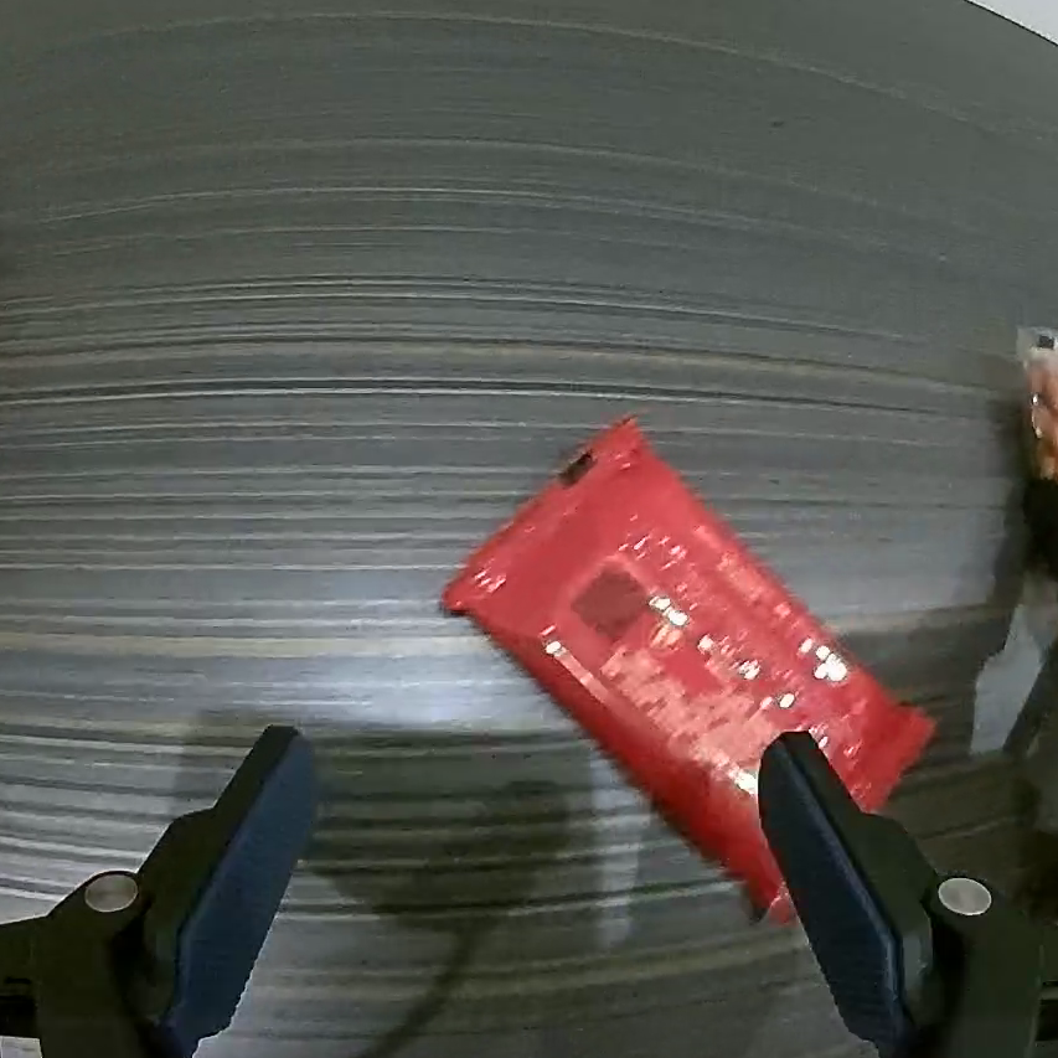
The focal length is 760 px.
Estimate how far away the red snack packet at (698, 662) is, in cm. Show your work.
Actual size ≈ 5.2 cm
Opposite edges: (609, 756), (778, 580)
Size in pixels = √((778 - 609)² + (756 - 580)²) = 244 px
Distance from the camera = focal length · actual size / size in pixels = 760 · 5.2 / 244 = 16.2 cm
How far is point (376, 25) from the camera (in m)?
0.216
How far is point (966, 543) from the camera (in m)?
0.192
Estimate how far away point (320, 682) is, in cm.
15.7
